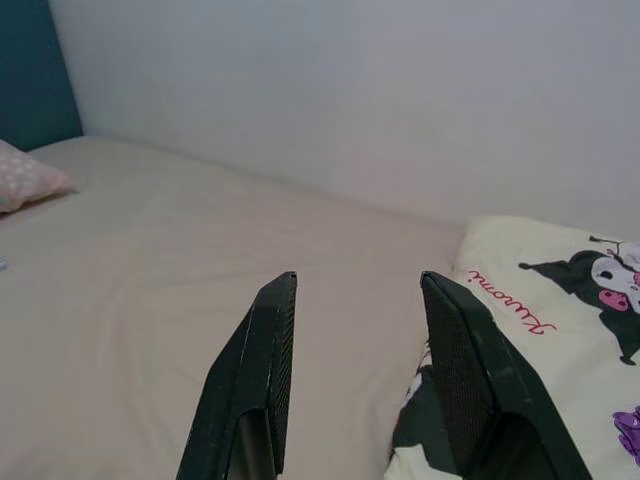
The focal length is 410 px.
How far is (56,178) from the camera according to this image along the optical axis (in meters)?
0.94

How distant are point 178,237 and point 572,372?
2.354 feet

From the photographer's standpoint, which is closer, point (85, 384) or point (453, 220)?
point (85, 384)

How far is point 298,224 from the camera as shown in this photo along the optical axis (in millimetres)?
892

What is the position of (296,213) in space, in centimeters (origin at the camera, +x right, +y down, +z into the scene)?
(-5.7, -4.7, 92.9)

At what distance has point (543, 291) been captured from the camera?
0.64 meters

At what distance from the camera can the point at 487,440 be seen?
0.07 metres

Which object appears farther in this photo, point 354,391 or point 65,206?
point 65,206

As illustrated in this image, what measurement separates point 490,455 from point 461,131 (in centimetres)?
84.0

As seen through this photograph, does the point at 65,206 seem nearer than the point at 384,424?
No

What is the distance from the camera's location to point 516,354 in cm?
7.5

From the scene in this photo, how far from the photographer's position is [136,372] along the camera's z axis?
0.56 m

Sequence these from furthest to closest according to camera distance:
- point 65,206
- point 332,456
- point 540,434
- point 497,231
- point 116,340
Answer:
point 65,206 > point 497,231 > point 116,340 > point 332,456 > point 540,434

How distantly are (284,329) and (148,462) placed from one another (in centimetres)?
48.3

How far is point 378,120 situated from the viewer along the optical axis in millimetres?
884

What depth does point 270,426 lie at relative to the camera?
7.1 centimetres

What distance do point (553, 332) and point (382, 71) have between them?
1.916ft

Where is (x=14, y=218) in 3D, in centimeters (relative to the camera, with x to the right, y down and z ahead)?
(-66.4, -3.3, 87.5)

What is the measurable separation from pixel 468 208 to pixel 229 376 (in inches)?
34.78

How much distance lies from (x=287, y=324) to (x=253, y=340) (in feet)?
0.03

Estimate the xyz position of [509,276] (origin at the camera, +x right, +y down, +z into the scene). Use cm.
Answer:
(30.4, 6.9, 65.7)

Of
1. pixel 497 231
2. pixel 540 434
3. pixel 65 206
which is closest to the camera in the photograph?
pixel 540 434

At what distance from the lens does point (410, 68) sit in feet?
2.70
